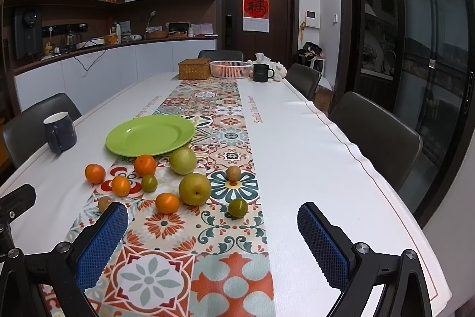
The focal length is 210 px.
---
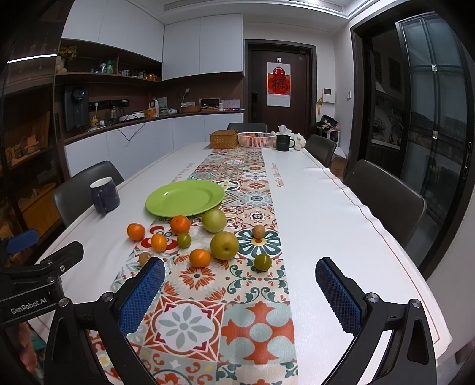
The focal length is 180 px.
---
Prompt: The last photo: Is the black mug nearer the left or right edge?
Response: left

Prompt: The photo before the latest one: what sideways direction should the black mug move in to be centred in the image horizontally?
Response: right

